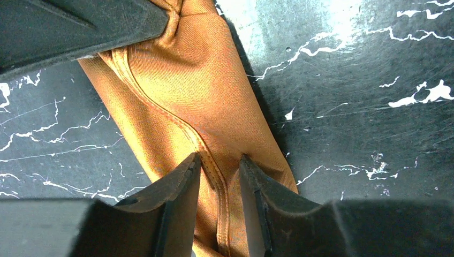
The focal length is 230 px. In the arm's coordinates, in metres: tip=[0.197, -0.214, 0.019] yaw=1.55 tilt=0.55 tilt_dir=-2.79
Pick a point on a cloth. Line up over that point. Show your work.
Cloth: at (169, 80)
Spot straight below the gripper: (219, 158)
Gap right in the picture ≈ -0.027 m
Gap up in the picture ≈ 0.049 m
Picture right, in the arm's axes = (cos(yaw), sin(yaw)) = (cos(1.55), sin(1.55)) = (0.021, 1.000)
Picture up, in the arm's axes = (-sin(yaw), cos(yaw)) = (-1.000, 0.021)
Move = gap right × picture right + gap up × picture up = -0.027 × (0.021, 1.000) + 0.049 × (-1.000, 0.021) = (-0.050, -0.026) m
Goal = tip + move = (0.197, -0.214) + (-0.050, -0.026) = (0.147, -0.240) m
Length of the move = √((-0.050)² + (-0.026)²) = 0.056 m
Lined up before moving (within 0.02 m)? 0.056 ≥ 0.02, so no
